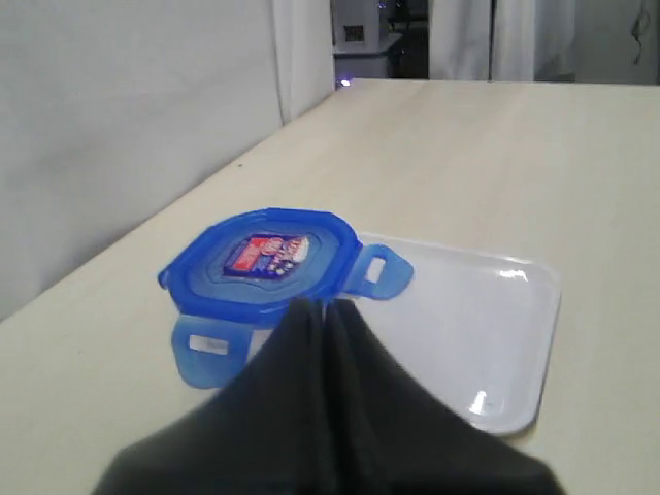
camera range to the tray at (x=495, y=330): 16 inches
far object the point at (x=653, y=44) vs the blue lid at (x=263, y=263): the point at (x=653, y=44)
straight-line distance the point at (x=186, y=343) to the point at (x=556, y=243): 16 inches
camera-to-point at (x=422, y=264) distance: 19 inches
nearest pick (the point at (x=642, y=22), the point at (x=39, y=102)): the point at (x=39, y=102)
